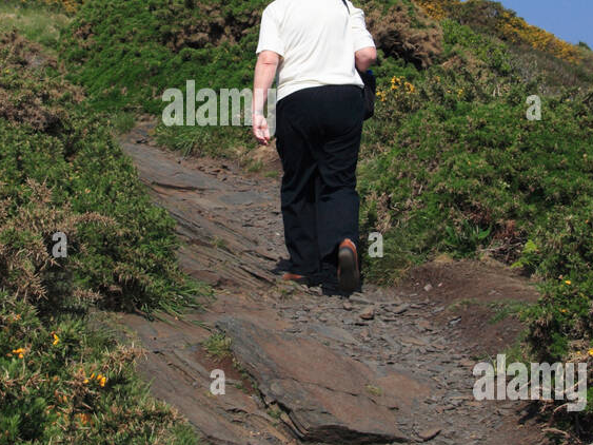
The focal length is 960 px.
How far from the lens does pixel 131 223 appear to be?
7.87 m

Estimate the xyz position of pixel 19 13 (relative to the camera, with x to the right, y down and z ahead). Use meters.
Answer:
(-6.73, -5.07, 22.50)

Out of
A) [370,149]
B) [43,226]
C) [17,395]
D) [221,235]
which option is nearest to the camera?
[17,395]

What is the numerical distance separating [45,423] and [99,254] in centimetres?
281

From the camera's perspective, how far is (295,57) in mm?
7997

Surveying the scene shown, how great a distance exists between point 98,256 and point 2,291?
1442 mm

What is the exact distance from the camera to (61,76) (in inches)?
496

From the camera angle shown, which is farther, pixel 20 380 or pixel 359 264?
pixel 359 264

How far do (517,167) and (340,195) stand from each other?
2713mm

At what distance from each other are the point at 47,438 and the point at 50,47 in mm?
15577

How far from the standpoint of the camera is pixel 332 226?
854 cm

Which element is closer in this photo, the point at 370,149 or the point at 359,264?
the point at 359,264

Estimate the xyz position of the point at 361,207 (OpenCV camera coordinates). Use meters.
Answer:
(0.73, -0.18, 10.90)

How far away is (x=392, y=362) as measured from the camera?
7796 millimetres

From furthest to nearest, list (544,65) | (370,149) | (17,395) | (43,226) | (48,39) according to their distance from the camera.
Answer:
(544,65) > (48,39) > (370,149) > (43,226) > (17,395)

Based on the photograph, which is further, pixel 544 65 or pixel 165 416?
pixel 544 65

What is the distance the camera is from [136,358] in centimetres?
565

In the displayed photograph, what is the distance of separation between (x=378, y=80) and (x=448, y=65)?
3.53ft

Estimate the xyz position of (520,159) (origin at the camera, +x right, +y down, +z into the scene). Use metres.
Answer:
(2.34, -0.67, 10.23)

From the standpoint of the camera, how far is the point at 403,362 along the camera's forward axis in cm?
785

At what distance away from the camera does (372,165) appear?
1194 centimetres

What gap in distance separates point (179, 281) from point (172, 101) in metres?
8.13

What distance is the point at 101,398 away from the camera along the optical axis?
16.2 feet
